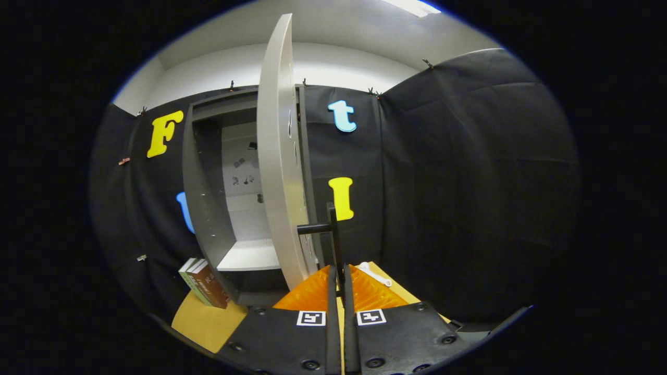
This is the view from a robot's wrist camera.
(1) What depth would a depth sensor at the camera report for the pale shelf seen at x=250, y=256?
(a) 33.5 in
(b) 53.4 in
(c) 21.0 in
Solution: c
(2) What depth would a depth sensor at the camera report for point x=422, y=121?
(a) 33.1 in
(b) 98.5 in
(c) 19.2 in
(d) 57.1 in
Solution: a
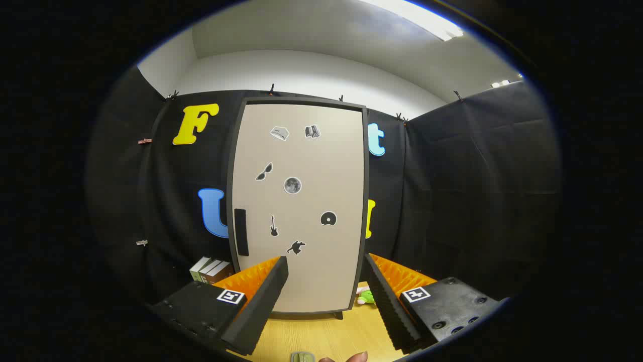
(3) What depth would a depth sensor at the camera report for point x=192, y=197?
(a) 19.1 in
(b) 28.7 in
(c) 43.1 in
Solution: b
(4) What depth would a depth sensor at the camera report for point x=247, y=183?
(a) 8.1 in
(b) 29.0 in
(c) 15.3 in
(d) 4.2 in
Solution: c
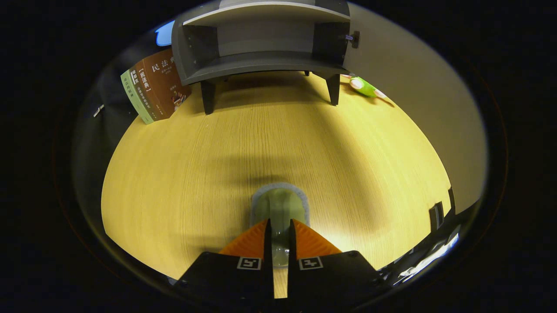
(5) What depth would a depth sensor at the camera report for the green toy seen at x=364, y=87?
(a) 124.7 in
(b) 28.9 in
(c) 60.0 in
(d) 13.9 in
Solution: d
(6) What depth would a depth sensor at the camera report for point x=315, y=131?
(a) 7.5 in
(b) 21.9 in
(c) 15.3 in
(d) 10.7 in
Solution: d
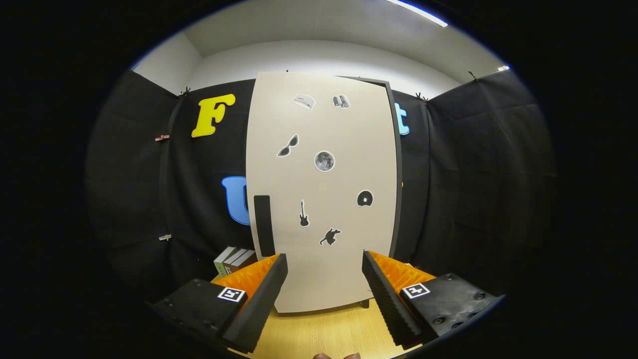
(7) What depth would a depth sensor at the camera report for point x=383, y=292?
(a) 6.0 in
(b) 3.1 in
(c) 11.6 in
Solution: b
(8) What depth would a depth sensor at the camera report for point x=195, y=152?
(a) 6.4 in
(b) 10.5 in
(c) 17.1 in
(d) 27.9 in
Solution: d
